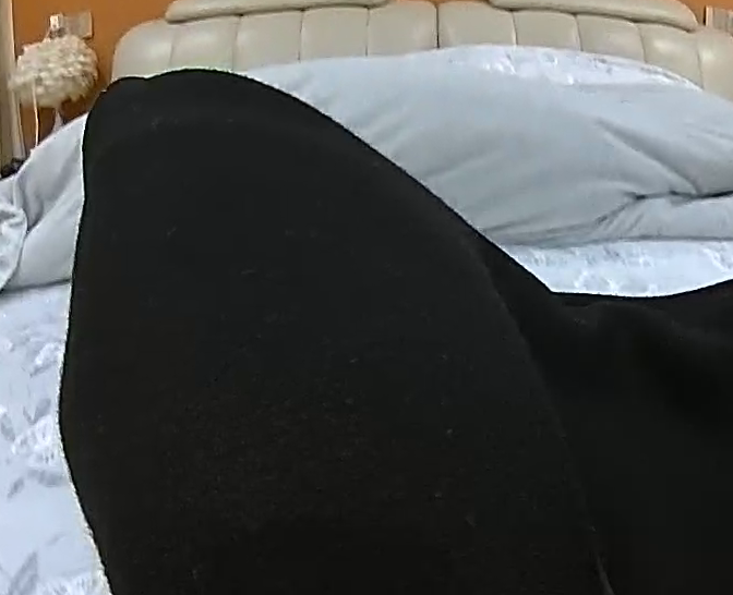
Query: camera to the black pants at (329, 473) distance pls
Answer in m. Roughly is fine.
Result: 0.08m
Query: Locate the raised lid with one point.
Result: No raised lid in view
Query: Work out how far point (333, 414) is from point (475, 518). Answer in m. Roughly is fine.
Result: 0.02m
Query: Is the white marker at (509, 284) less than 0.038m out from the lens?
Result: No white marker visible
